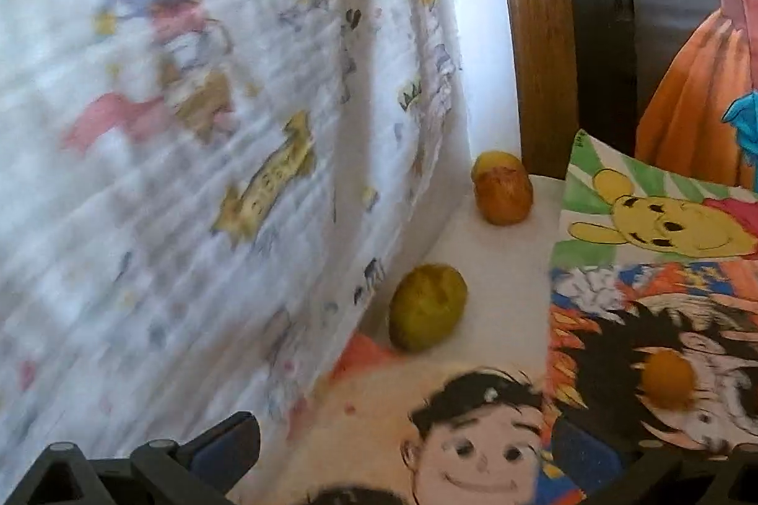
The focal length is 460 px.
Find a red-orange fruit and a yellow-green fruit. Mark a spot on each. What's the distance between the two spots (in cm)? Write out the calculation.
Red-orange fruit: at (501, 195), depth ~ 45.7 cm
Yellow-green fruit: at (427, 306), depth ~ 31.0 cm
Difference in the image plane ~ 14.2 cm
Depth difference = 45.7 - 31.0 = 14.7 cm
Straight-line distance = sqrt(difference in the image plane**2 + depth difference**2) = sqrt(14.2**2 + 14.7**2) = 20.4 cm
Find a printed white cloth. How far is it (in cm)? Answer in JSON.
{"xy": [155, 124], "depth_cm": 12.0}
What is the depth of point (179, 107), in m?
0.127
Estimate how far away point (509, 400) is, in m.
0.280
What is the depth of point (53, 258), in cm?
9.6
